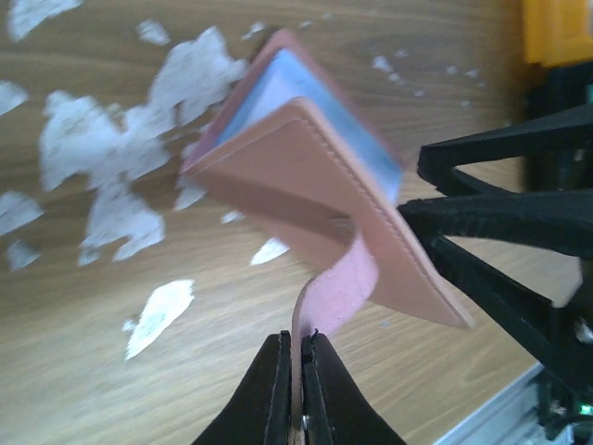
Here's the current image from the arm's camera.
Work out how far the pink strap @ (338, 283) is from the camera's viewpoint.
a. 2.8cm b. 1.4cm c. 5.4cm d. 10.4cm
d.
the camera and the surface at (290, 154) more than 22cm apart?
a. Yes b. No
b.
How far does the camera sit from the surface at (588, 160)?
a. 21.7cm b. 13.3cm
b.
